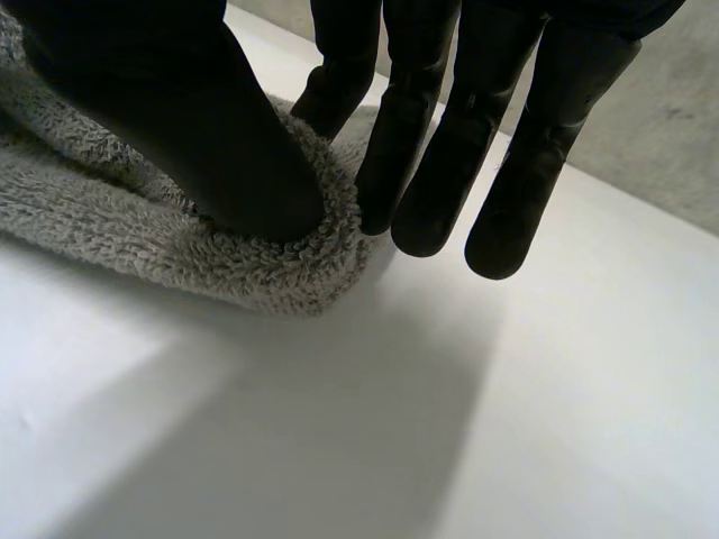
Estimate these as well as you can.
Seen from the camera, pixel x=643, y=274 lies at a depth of 43.1 centimeters.
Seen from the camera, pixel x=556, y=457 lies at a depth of 27.2 centimeters.
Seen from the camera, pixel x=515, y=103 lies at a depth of 61.0 centimeters.
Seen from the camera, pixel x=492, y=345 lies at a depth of 31.4 centimeters.
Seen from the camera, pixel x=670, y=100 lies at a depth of 53.5 centimeters.
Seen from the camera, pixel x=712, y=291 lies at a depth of 45.7 centimeters.
